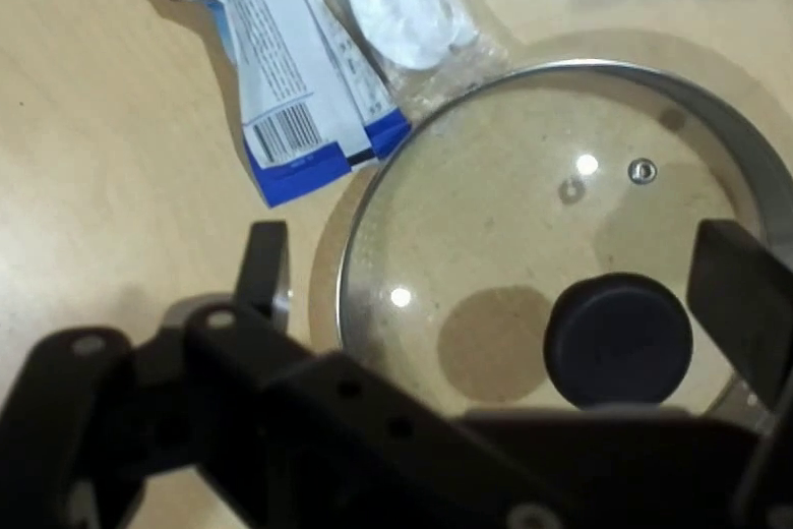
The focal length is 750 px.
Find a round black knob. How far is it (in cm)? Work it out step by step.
Location: (619, 334)
Endpoints: (544, 343), (691, 334)
Size in pixels = sqrt((691 - 544)**2 + (343 - 334)**2) = 147 px
Actual size ~ 5.2 cm
Distance from the camera = focal length * actual size / size in pixels = 750 * 5.2 / 147 = 26.5 cm
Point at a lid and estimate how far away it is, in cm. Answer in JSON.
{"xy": [542, 193], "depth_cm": 34.3}
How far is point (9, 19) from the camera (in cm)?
32.6
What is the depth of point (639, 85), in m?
0.336
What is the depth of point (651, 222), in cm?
34.6
